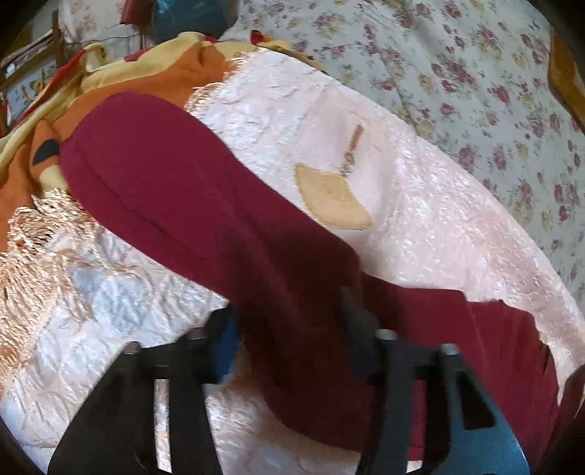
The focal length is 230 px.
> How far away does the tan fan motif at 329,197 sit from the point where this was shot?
It's about 16.4 cm away.
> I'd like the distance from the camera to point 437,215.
About 20.8 cm.
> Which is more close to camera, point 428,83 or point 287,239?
The nearer one is point 287,239.
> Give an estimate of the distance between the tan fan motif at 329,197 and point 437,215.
About 13.9 cm.
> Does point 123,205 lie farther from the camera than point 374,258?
no
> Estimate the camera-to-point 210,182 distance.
Roughly 11.6 cm.
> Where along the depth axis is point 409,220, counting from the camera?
Somewhere near 20.5 cm.
